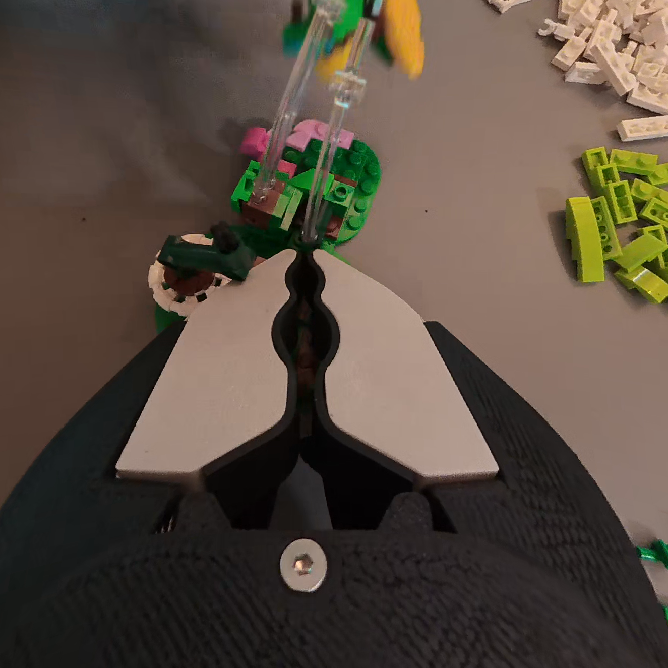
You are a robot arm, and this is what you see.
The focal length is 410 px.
Query: How far off is the point at 47,94 from whoever took this picture? Reply in plain English.
Result: The depth is 15.8cm.
Query: The point at 283,340 nearer to the lens than the grey worktop at 33,271?
Result: yes
Query: How far does the point at 462,321 lie from the point of view of this shot? Reply in plain English.
Result: Approximately 15.4cm.
Query: distance from camera to the point at 138,230? Reply in plain English.
Result: The camera is 15.1cm from the point at 138,230.
Query: Estimate depth: the point at 586,297. Reply in plain English.
Result: 15.9cm.
Query: How much distance separates the camera from the point at 294,404? Reply in plain English.
Result: The depth is 7.9cm.
